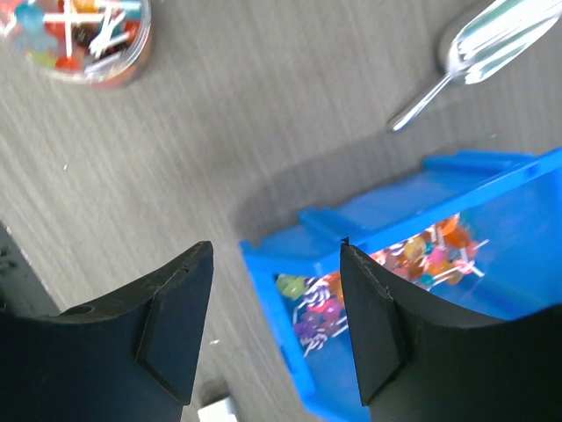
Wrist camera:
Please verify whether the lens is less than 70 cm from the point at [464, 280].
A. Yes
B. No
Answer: A.
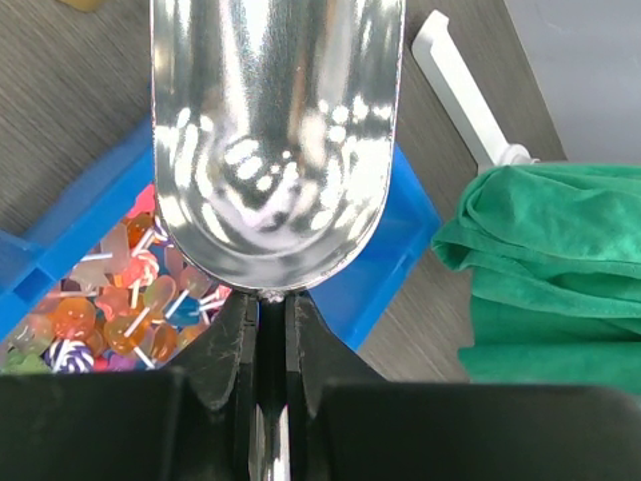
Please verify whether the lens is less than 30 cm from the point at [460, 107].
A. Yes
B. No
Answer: B.
